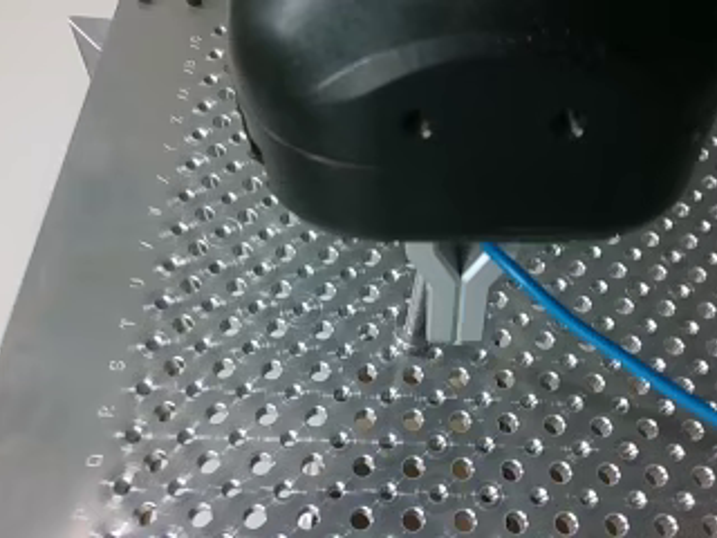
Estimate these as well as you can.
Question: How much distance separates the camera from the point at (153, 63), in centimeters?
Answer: Estimated at 38.6cm.

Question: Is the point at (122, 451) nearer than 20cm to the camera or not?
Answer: No.

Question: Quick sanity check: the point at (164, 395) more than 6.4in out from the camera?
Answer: Yes.

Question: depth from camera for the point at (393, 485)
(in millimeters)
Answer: I'd estimate 266mm.

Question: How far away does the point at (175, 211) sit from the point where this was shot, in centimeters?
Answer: I'd say 33.3cm.

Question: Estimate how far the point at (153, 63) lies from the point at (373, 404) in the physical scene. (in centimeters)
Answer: I get 23.0cm.

